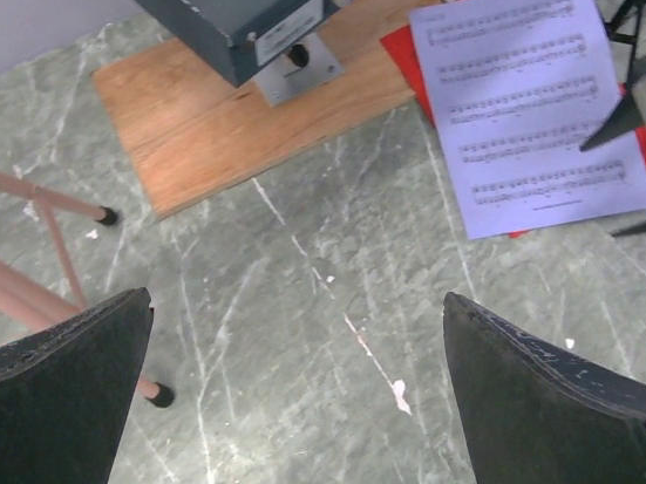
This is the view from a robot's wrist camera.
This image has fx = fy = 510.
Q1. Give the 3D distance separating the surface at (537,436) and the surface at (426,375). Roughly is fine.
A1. The distance is about 41 cm.

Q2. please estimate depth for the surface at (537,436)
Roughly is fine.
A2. That's 9 cm.

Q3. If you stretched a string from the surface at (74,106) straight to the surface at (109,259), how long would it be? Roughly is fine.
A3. Estimated: 21 cm.

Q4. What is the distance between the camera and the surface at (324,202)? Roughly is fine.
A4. Maybe 56 cm.

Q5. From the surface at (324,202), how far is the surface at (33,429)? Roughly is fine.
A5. Close to 48 cm.

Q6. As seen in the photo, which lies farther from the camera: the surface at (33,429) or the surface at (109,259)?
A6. The surface at (109,259) is deeper.

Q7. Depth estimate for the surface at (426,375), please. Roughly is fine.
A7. Roughly 49 cm.

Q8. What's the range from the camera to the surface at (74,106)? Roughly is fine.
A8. It's 60 cm away.

